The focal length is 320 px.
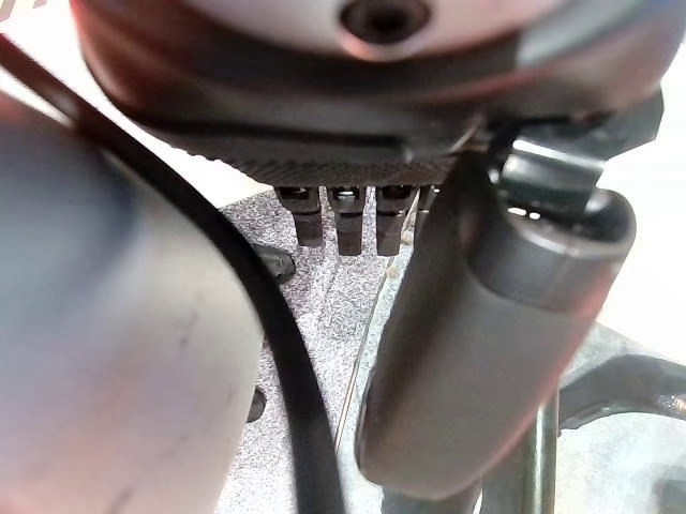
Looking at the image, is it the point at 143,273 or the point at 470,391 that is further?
the point at 143,273

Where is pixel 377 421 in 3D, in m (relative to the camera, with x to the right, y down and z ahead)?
(0.004, 0.037, 0.080)

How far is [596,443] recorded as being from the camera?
754 mm

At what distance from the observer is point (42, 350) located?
0.314 ft

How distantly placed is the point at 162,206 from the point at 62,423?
0.072 meters

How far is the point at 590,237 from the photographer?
0.050 m

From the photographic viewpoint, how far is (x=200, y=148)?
0.207 feet

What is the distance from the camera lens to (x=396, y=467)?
3.24 inches

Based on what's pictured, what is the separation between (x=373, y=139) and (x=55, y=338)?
11.5 centimetres

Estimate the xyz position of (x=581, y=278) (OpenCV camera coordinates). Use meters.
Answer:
(0.033, 0.001, 0.050)

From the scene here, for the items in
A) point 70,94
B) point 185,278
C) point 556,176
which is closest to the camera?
point 556,176

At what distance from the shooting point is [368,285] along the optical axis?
2.202 feet

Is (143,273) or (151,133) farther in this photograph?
(143,273)

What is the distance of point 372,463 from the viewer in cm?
8.5

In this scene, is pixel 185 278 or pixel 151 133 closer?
pixel 151 133

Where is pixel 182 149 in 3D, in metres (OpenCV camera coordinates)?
(-0.036, -0.025, 0.064)

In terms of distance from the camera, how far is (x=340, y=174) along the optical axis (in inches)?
2.86

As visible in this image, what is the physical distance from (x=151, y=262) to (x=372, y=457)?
8.0 centimetres

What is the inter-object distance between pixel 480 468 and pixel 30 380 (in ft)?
0.413

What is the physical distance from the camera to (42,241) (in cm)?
10.1

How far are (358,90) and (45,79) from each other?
0.091 m

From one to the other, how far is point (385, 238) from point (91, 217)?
113mm

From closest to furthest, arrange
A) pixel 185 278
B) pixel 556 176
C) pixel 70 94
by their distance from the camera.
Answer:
pixel 556 176 → pixel 70 94 → pixel 185 278
